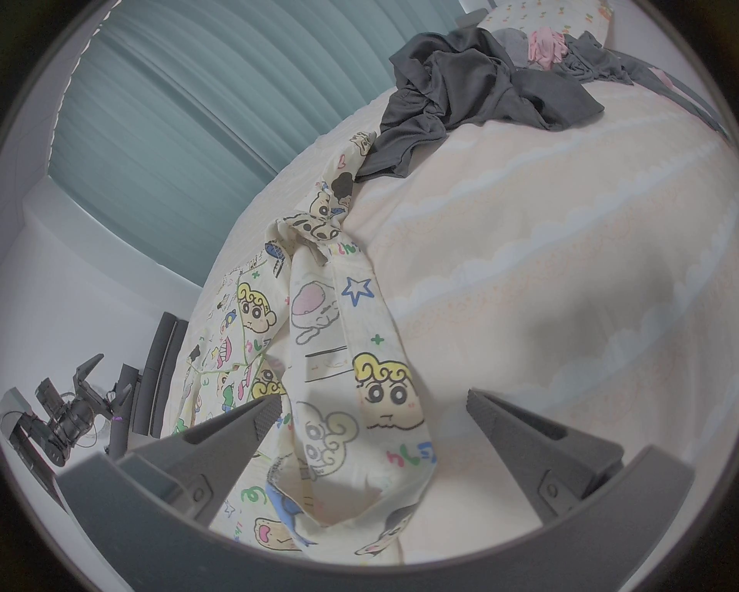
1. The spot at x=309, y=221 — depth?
I'd estimate 14.6 cm.
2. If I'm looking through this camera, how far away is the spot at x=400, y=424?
It's about 8.9 cm away.
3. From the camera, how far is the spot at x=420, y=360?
It's 10.9 cm away.
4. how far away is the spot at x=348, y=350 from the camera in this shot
The camera is 12.0 cm from the spot at x=348, y=350.
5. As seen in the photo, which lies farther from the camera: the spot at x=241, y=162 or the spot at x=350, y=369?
The spot at x=241, y=162 is the more distant one.
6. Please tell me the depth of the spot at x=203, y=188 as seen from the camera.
Somewhere near 114.4 cm.
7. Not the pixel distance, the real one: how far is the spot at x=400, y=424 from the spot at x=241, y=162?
Approximately 166.6 cm.
